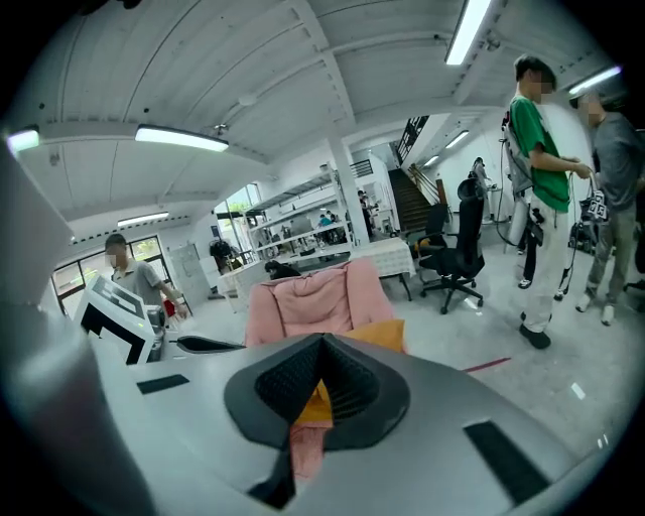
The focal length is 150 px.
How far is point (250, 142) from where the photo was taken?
2044 mm

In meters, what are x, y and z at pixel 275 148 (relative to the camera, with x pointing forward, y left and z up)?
(2.514, 0.954, 2.164)

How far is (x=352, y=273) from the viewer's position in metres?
0.679

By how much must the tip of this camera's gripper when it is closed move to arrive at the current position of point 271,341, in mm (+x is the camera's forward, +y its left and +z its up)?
(502, 227, -307)

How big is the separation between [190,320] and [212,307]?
0.620 m

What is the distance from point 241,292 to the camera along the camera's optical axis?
2.222 metres

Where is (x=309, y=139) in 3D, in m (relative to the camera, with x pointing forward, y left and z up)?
(2.371, 0.271, 2.205)

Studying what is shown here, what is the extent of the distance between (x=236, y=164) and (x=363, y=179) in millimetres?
5513

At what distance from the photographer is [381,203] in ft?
14.131

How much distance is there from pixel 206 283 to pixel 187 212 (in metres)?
2.268

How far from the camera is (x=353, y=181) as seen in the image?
2405 mm

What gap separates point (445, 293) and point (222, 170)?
4202 millimetres

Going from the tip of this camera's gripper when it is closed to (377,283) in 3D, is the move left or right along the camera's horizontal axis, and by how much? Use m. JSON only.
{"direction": "right", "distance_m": 0.220}

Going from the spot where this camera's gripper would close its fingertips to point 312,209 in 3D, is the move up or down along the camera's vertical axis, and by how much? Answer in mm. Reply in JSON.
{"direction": "up", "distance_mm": 910}

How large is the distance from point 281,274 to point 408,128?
613.1cm

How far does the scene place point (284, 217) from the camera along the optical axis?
252.7 centimetres

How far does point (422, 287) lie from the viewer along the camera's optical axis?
5.547 ft

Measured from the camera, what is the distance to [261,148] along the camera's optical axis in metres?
2.348

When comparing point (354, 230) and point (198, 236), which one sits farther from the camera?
point (198, 236)

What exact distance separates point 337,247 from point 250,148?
240.3 cm

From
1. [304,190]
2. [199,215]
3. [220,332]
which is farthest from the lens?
[199,215]

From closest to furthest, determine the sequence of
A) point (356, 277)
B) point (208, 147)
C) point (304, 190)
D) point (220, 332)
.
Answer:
point (356, 277) < point (208, 147) < point (220, 332) < point (304, 190)

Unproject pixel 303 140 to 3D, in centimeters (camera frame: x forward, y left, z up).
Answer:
(240.9, 38.8, 222.1)

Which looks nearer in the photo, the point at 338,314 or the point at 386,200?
the point at 338,314

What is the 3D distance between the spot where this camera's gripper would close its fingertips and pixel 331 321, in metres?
0.597

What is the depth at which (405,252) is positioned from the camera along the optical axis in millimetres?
1366

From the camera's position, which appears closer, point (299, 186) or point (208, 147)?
point (208, 147)
